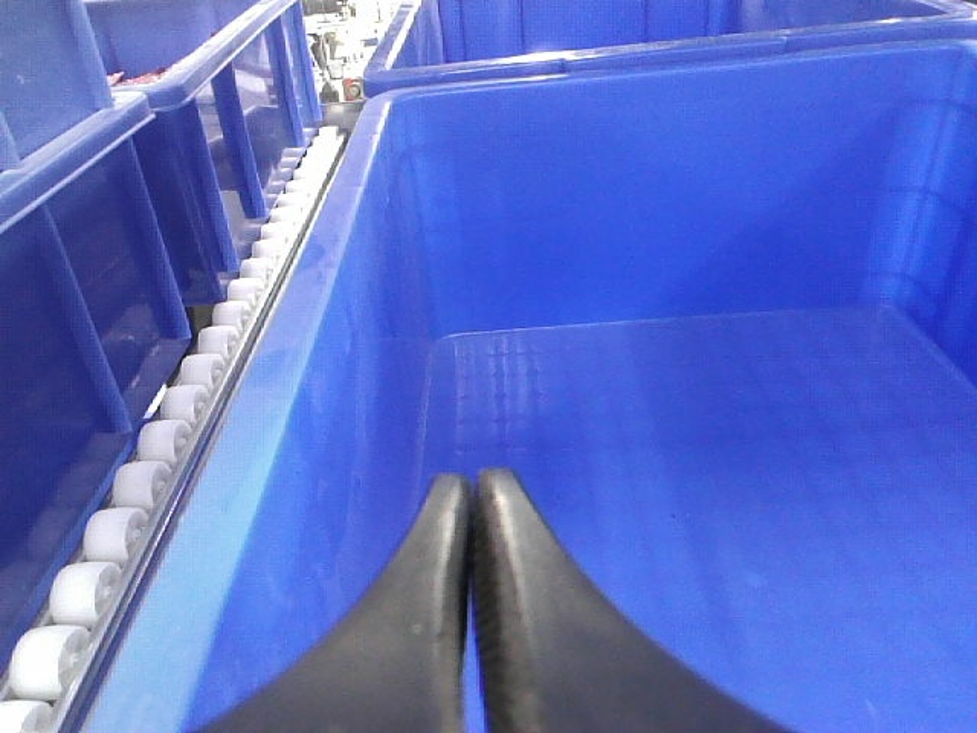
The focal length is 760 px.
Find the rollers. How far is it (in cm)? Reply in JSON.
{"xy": [170, 428], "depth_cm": 44.5}
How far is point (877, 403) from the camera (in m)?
0.412
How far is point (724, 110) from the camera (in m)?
0.412
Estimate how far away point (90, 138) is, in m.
0.396
